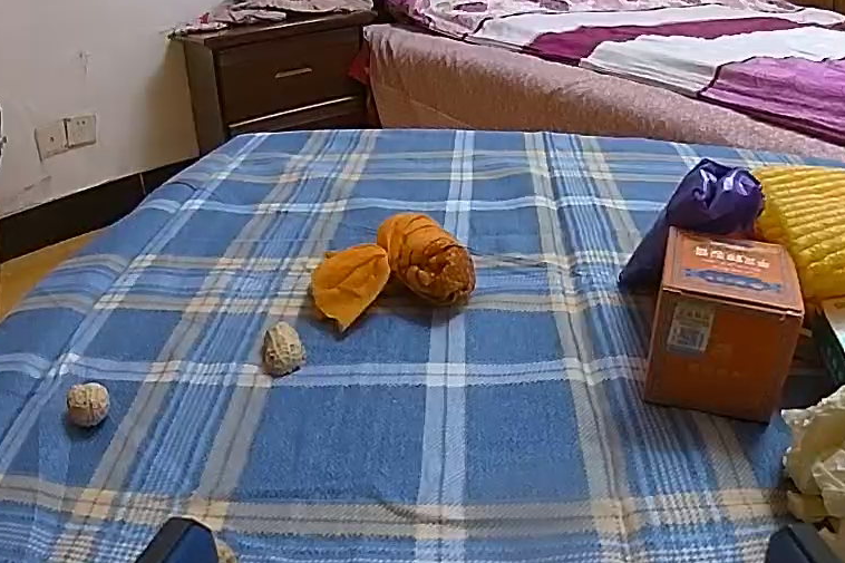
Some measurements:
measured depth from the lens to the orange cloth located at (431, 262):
26.5cm
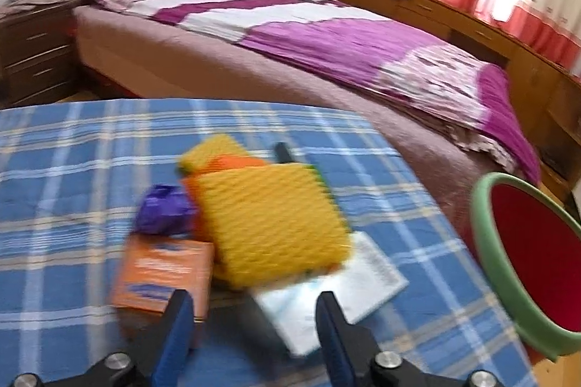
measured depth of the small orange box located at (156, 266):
16.3cm
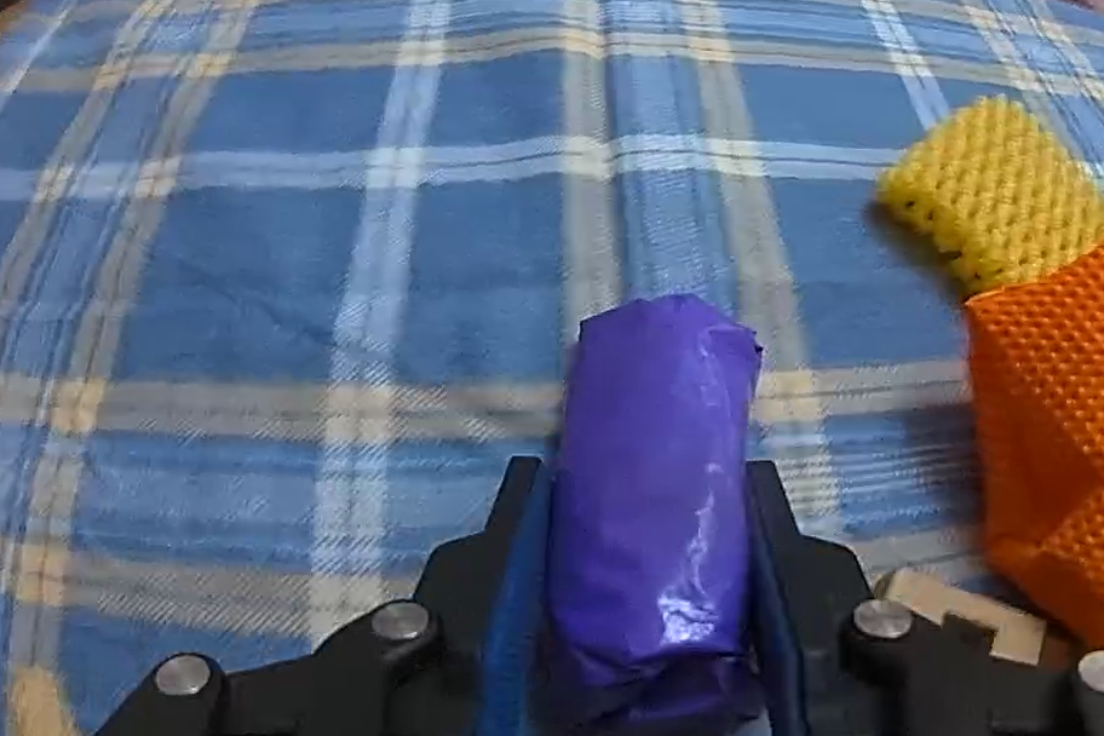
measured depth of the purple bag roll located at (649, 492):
10.4cm
